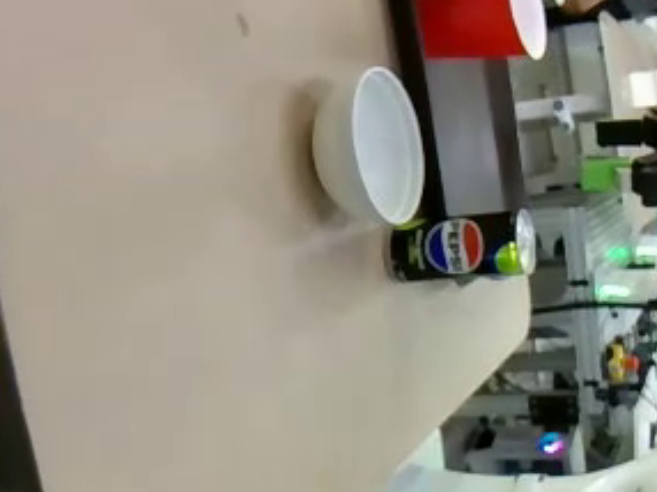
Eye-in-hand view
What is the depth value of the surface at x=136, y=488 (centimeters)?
About 40.2 cm
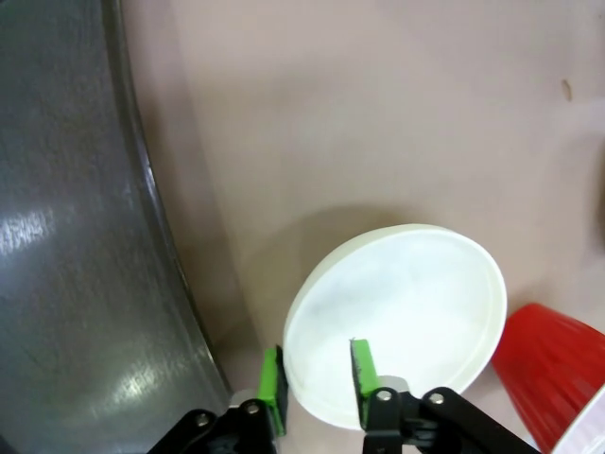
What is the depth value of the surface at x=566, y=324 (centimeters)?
About 17.1 cm
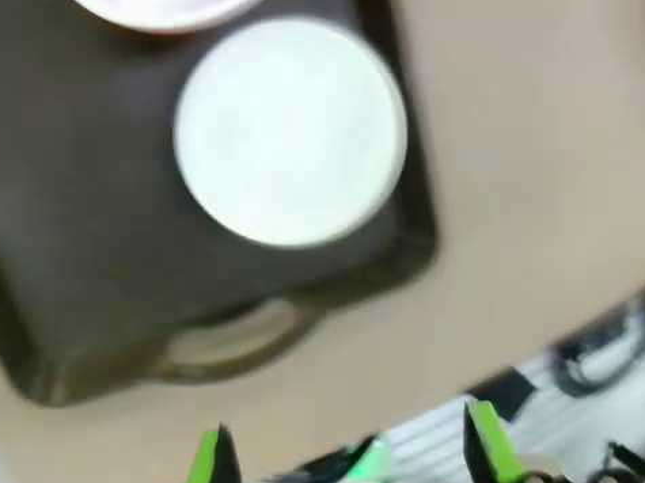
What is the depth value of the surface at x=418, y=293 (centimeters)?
About 34.7 cm
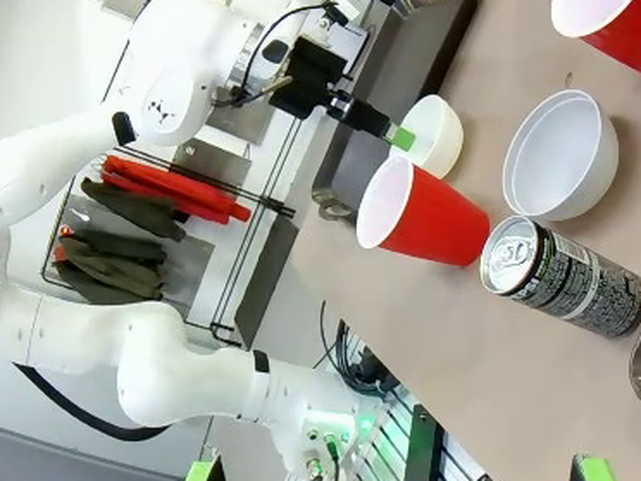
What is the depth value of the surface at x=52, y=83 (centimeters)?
About 414.5 cm
